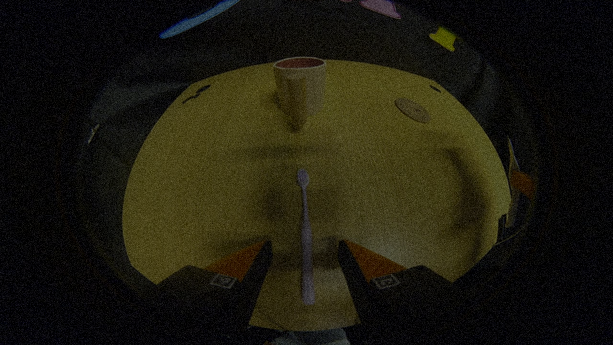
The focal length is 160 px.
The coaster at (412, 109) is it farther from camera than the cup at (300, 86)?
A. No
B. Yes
B
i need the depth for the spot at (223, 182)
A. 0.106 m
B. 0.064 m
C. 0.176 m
C
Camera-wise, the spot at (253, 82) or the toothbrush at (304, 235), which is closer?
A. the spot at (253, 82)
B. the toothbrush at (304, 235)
B
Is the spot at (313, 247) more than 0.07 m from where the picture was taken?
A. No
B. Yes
B
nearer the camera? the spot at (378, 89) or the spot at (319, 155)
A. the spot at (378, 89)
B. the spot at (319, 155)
B
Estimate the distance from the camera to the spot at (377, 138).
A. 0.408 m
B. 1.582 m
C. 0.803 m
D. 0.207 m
D
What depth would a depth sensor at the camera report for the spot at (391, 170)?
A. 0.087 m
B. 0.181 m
B
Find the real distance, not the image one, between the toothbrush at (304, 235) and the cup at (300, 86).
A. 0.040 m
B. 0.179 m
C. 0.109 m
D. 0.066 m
B
